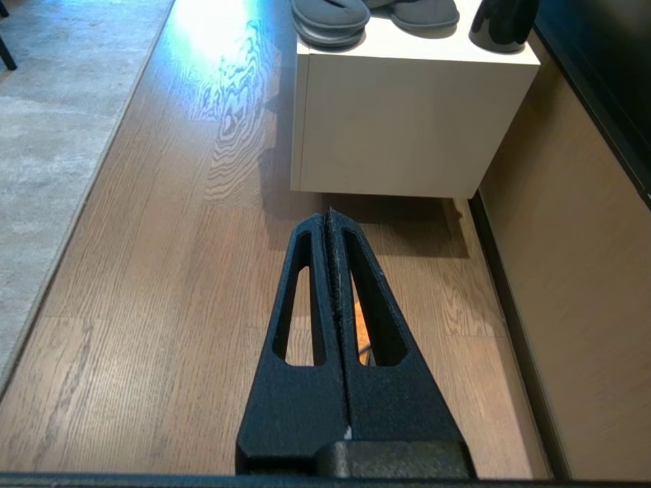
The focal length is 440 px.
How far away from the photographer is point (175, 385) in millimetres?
725

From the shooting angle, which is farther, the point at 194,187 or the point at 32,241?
the point at 194,187

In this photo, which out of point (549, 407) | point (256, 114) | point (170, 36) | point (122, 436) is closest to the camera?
point (122, 436)

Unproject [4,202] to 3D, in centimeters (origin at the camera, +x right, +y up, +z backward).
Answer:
(-73.3, 9.4, -92.0)

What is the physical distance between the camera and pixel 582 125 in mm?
695

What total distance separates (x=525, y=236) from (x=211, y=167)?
71.9 centimetres

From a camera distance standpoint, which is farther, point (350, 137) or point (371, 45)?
point (350, 137)

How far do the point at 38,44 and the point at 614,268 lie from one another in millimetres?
1670

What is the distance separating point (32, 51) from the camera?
1.307 metres

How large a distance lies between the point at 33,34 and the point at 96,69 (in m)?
0.337

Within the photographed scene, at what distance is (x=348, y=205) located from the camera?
41.23 inches

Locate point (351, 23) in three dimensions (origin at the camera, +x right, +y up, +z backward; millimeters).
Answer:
(37, 338, -664)

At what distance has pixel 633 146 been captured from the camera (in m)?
0.610

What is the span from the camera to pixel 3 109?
44.11 inches

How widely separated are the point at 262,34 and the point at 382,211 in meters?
0.880

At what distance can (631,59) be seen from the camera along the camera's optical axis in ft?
2.035

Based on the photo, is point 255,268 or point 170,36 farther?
point 170,36

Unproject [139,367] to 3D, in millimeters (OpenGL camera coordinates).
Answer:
(-330, -218, -736)

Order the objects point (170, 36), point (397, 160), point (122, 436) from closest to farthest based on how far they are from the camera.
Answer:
point (122, 436) → point (397, 160) → point (170, 36)

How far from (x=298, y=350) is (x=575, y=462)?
47.2 cm

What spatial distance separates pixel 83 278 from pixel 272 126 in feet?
2.073

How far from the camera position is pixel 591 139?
674mm

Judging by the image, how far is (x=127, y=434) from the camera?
2.193ft
